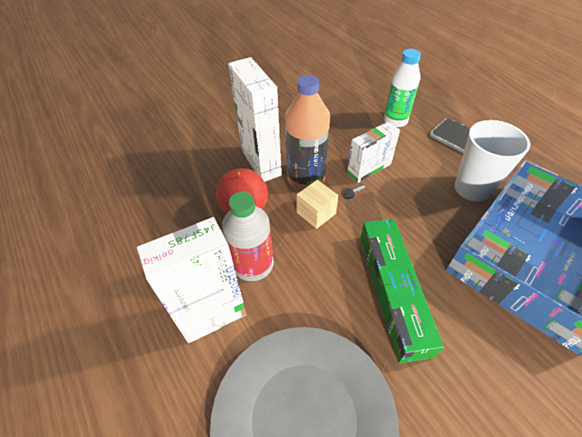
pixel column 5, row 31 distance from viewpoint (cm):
102.2
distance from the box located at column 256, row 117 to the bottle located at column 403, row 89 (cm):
30.0
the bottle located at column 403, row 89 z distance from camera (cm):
68.7
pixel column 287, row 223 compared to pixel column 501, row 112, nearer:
pixel column 287, row 223
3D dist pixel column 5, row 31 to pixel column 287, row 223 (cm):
100.4
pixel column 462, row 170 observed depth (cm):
60.4
